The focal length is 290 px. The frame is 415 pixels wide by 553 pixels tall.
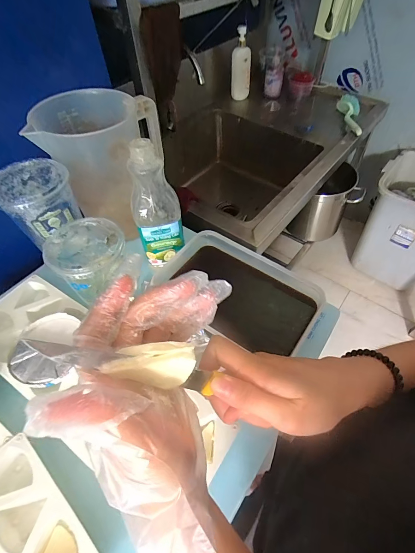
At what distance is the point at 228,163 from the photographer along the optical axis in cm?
127.8

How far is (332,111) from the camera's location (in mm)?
1113

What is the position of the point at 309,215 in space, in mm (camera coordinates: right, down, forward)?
(453, -270, 1264)

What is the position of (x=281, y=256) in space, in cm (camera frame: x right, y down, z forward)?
(40.7, -10.8, 158.5)

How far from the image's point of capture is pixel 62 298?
1.732 ft

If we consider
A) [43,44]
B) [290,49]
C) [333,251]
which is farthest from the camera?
[333,251]

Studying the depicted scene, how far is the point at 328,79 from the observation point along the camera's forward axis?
4.267 ft

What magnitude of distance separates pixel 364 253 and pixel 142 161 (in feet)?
4.305

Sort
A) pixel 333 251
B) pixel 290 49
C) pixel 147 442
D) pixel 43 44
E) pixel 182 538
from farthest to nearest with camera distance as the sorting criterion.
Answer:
pixel 333 251, pixel 290 49, pixel 43 44, pixel 182 538, pixel 147 442

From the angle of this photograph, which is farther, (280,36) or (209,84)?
(280,36)

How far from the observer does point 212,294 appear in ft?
0.619

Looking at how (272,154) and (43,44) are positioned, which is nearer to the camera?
(43,44)

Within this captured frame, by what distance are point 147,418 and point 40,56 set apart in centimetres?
65.8

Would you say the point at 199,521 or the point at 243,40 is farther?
the point at 243,40

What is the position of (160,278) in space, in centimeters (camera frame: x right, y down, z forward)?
(-8.2, 0.4, 53.0)

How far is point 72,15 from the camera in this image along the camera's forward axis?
499 millimetres

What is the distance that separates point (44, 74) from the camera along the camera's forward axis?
1.832 feet

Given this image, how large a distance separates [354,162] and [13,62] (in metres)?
1.193

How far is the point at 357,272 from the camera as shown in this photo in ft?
4.896

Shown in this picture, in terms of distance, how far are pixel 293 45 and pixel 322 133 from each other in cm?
62.1

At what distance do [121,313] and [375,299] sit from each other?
154.3 cm

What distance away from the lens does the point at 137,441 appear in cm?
14.1

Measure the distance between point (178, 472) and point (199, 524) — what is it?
3.4cm
